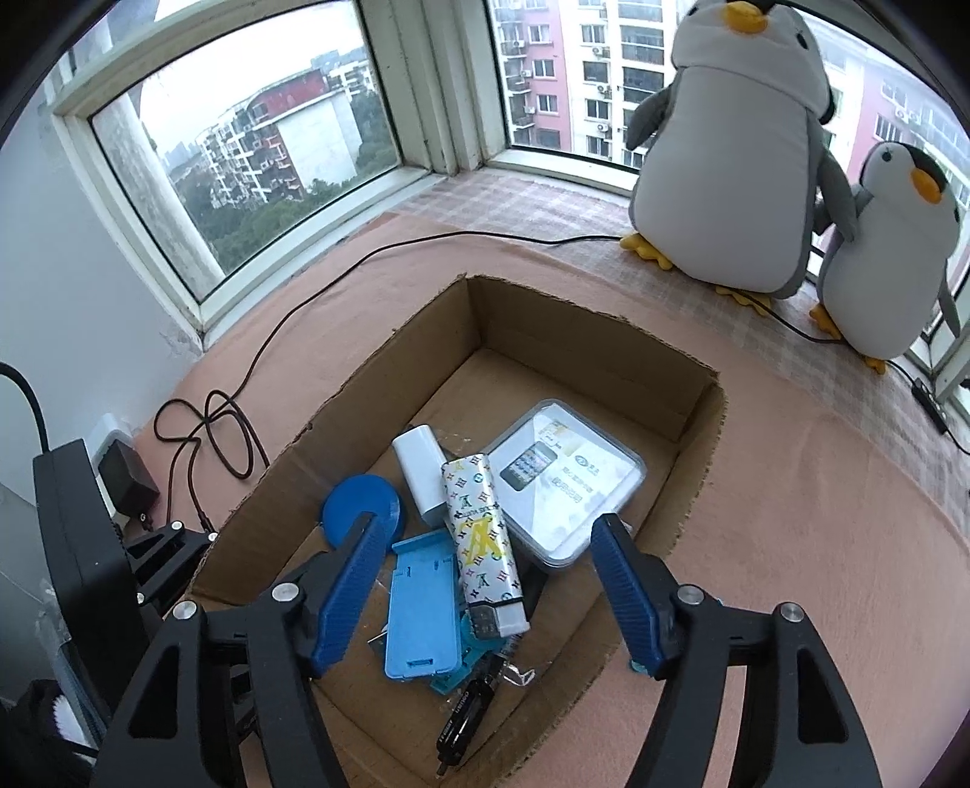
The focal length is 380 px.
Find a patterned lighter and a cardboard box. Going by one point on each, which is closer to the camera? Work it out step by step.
Patterned lighter: pixel (490, 576), depth ≈ 14.3 cm
Cardboard box: pixel (490, 348), depth ≈ 26.1 cm
Depths: 14.3 < 26.1
Answer: patterned lighter
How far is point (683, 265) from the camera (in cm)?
27.7
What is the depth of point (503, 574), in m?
0.142
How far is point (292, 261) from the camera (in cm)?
38.6
